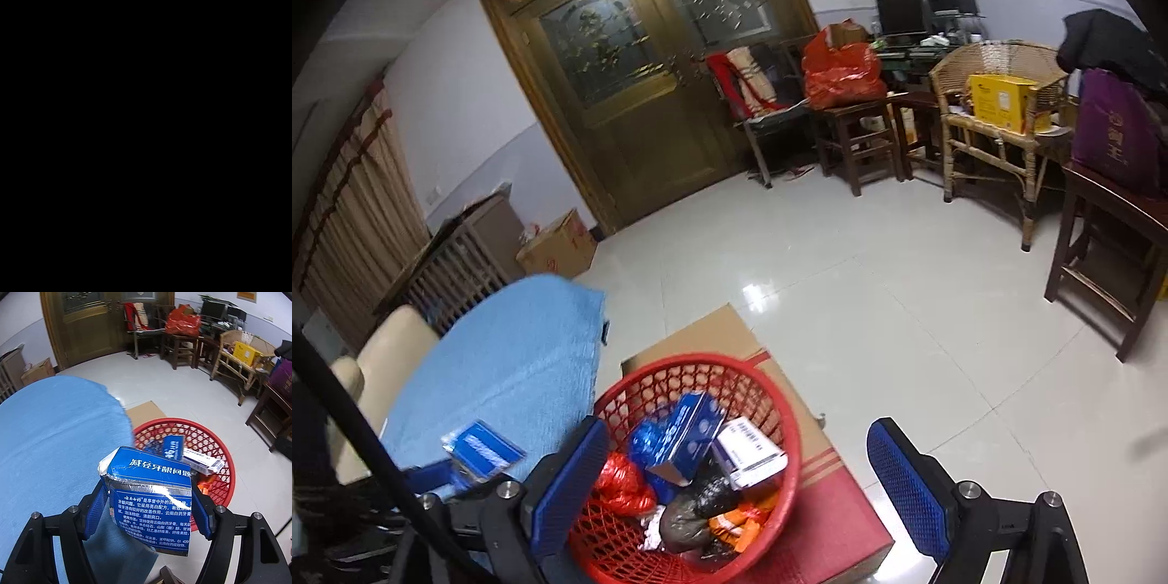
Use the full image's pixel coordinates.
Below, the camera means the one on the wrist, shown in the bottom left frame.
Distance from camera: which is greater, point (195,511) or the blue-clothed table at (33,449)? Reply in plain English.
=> Between point (195,511) and the blue-clothed table at (33,449), the one lying at greater depth is the blue-clothed table at (33,449).
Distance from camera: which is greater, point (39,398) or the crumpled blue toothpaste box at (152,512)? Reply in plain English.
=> Between point (39,398) and the crumpled blue toothpaste box at (152,512), the one lying at greater depth is point (39,398).
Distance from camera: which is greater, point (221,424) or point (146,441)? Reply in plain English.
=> Between point (221,424) and point (146,441), the one lying at greater depth is point (221,424).
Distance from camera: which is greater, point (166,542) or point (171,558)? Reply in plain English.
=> Between point (166,542) and point (171,558), the one lying at greater depth is point (171,558).
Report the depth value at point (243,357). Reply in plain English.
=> The estimated depth of point (243,357) from the camera is 96.9 cm.
